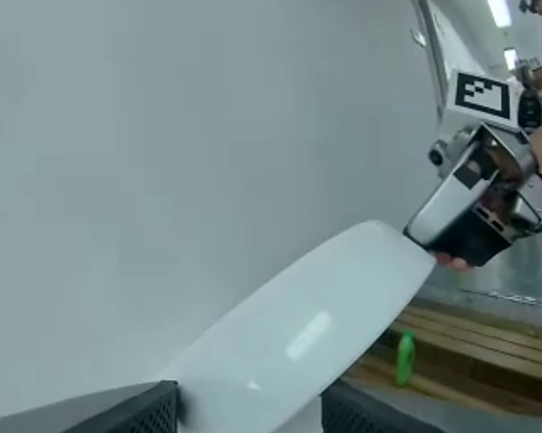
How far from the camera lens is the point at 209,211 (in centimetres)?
64.3

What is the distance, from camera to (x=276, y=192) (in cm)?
77.1

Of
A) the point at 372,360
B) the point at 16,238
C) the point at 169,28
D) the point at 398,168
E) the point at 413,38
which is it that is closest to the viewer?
the point at 16,238

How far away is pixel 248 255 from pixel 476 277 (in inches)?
48.73

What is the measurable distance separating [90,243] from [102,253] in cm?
3.4

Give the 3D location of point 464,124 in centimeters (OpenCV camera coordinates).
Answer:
(17.4, -8.7, 20.2)

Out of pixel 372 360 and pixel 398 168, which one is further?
pixel 398 168

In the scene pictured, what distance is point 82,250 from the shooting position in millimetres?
459

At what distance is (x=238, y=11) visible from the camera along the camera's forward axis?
2.276 feet

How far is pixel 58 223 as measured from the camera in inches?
17.00

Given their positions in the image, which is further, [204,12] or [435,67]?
[435,67]

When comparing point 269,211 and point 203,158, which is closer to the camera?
point 203,158

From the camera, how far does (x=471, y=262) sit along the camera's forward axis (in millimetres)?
213

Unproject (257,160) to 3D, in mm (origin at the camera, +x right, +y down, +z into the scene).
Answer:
(-38, -161, 733)

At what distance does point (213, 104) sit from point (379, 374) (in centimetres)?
112.9

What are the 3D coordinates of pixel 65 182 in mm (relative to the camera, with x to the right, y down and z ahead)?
(-422, -82, 443)

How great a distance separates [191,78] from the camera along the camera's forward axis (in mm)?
613

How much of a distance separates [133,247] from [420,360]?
113.9cm

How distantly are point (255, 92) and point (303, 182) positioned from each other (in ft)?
1.03

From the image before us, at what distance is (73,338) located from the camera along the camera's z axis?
429 millimetres

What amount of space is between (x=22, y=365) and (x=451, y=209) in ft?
2.50

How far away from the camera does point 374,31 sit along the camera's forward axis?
1162 mm

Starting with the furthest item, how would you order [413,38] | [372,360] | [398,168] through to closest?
[413,38]
[398,168]
[372,360]
